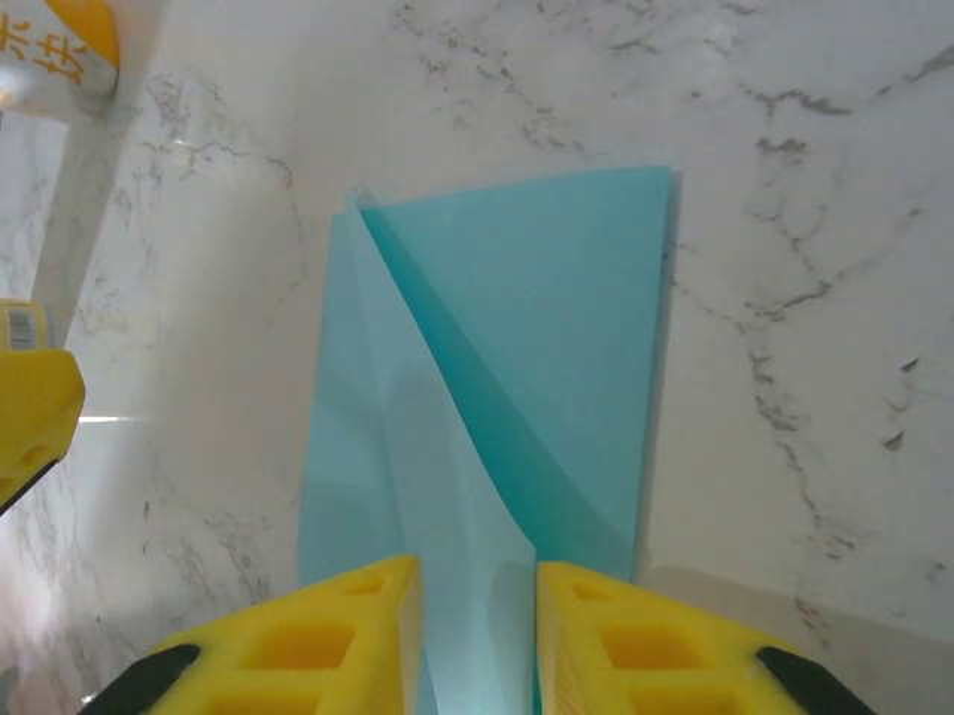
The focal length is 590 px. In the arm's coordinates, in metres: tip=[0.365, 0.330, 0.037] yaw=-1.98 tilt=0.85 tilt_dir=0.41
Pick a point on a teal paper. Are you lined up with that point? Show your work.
Teal paper: pixel (488, 350)
Where the gripper would land if it went straight down: (555, 564)
Gap right in the picture: about -0.016 m
Gap up in the picture: about 0.041 m
Picture right, in the arm's axes = (cos(yaw), sin(yaw)) = (cos(-1.98), sin(-1.98)) = (-0.398, -0.917)
Picture up, in the arm's axes = (-sin(yaw), cos(yaw)) = (0.917, -0.398)
Move = gap right * picture right + gap up * picture up = -0.016 * (-0.398, -0.917) + 0.041 * (0.917, -0.398) = (0.044, -0.002) m
New position = tip + move = (0.365, 0.330) + (0.044, -0.002) = (0.409, 0.328) m
Length of the move = sqrt(0.044^2 + (-0.002)^2) = 0.044 m
Lined up (within 0.02 m)? 0.044 >= 0.02, so no
